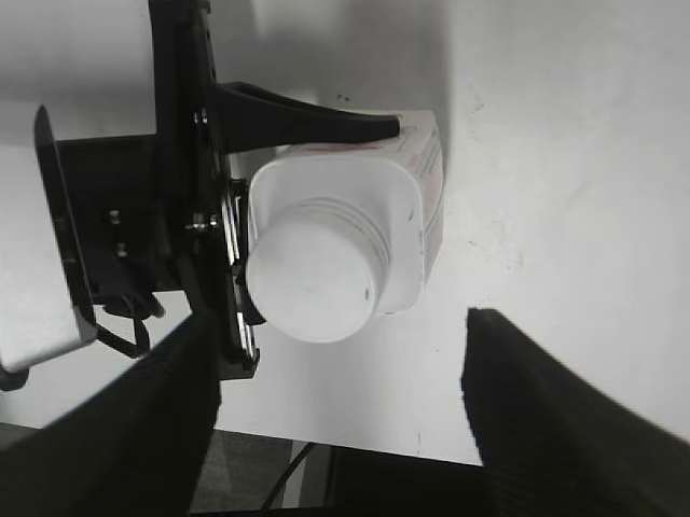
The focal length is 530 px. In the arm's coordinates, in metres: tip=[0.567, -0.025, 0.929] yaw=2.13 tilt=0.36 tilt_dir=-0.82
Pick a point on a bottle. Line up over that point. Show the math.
Bottle: pixel (415, 206)
Spot straight below the gripper: (382, 274)
Offset right in the image ~ 0.003 m
Offset up in the image ~ 0.011 m
Image right, in the arm's axes = (cos(yaw), sin(yaw)) = (cos(2.13), sin(2.13)) = (-0.531, 0.848)
Image up, in the arm's axes = (-sin(yaw), cos(yaw)) = (-0.848, -0.531)
Move = offset right * image right + offset up * image up = 0.003 * (-0.531, 0.848) + 0.011 * (-0.848, -0.531) = (-0.011, -0.003) m
Target = tip + move = (0.567, -0.025) + (-0.011, -0.003) = (0.556, -0.028) m
Distance to move = sqrt((-0.011)**2 + (-0.003)**2) = 0.011 m
Already lined up (within 0.02 m)? 0.011 < 0.02, so yes
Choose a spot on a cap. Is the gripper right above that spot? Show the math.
Cap: pixel (314, 282)
Spot straight below the gripper: (382, 274)
Offset right in the image ~ -0.018 m
Offset up in the image ~ -0.002 m
Image right, in the arm's axes = (cos(yaw), sin(yaw)) = (cos(2.13), sin(2.13)) = (-0.531, 0.848)
Image up, in the arm's axes = (-sin(yaw), cos(yaw)) = (-0.848, -0.531)
Move = offset right * image right + offset up * image up = -0.018 * (-0.531, 0.848) + (-0.002) * (-0.848, -0.531) = (0.011, -0.014) m
Target = tip + move = (0.567, -0.025) + (0.011, -0.014) = (0.578, -0.039) m
Distance to move = sqrt(0.011**2 + (-0.014)**2) = 0.018 m
Lined up (within 0.02 m)? 0.018 < 0.02, so yes
